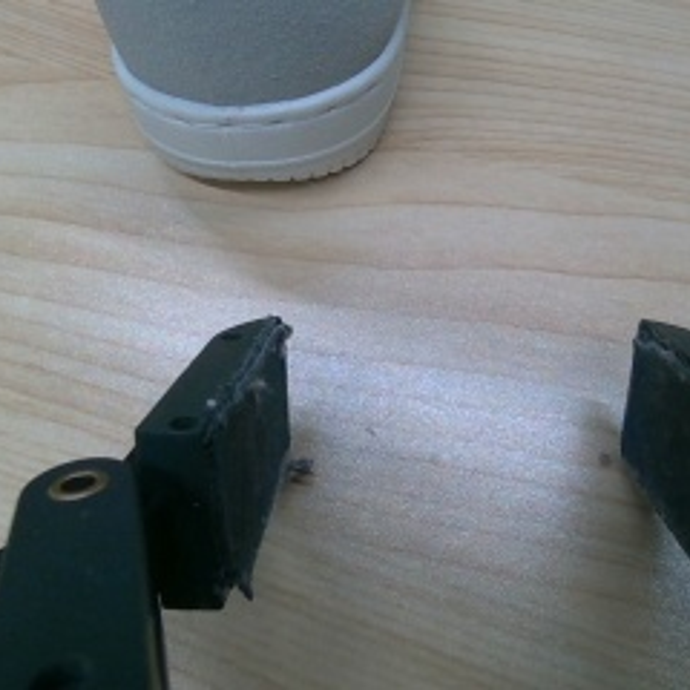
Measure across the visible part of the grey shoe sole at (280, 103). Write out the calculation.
Physical size ~ 5.3 cm
Endpoints: (138, 126), (396, 85)
Size in pixels = sqrt((396 - 138)**2 + (126 - 85)**2) = 261 px
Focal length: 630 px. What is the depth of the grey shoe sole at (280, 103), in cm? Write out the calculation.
Depth = focal length * physical size / size in pixels = 630 * 5.3 / 261 = 12.8 cm
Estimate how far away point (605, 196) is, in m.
0.134
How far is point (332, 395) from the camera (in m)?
0.111
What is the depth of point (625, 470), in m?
0.104
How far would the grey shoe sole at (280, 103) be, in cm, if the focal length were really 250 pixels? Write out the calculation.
Depth = focal length * physical size / size in pixels = 250 * 5.3 / 261 = 5.1 cm
